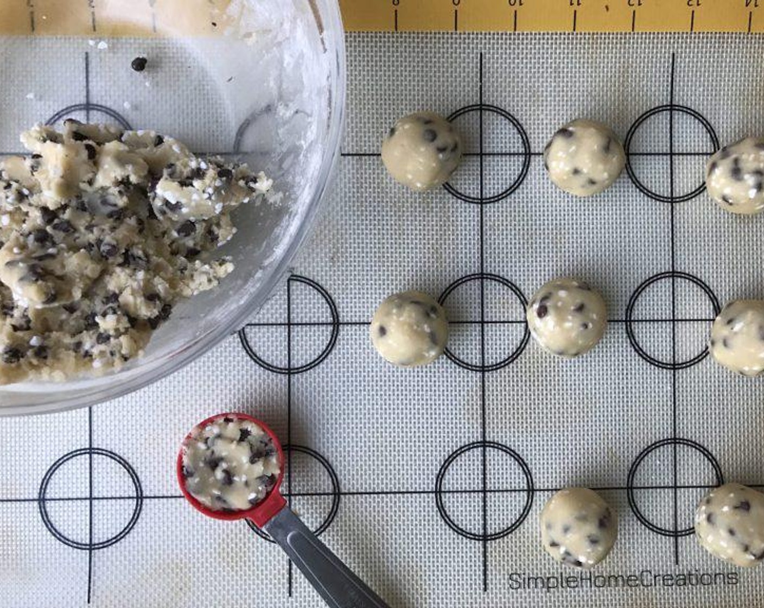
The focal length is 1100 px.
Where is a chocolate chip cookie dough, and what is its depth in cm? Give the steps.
Position in the image: (230, 464)
Endpoints: (183, 473), (277, 456)
Span in pixels = sqrt((277 - 183)^2 + (473 - 456)^2) = 96 px
Actual span ≈ 4.1 cm
Depth = focal length * actual span / span in pixels = 1100 * 4.1 / 96 = 47.0 cm
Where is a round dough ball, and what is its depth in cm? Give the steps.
Position in the image: (567, 317)
Endpoints: (531, 299), (602, 335)
Span in pixels = sqrt((602 - 531)^2 + (335 - 299)^2) = 80 px
Actual span ≈ 3.4 cm
Depth = focal length * actual span / span in pixels = 1100 * 3.4 / 80 = 46.8 cm
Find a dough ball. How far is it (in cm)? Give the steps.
Position in the image: (584, 157)
Endpoints: (544, 165), (623, 150)
Span in pixels = sqrt((623 - 544)^2 + (165 - 150)^2) = 80 px
Actual span ≈ 3.4 cm
Depth = focal length * actual span / span in pixels = 1100 * 3.4 / 80 = 46.8 cm
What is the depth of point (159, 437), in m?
0.476
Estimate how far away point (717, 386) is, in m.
0.485
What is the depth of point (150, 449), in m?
0.476
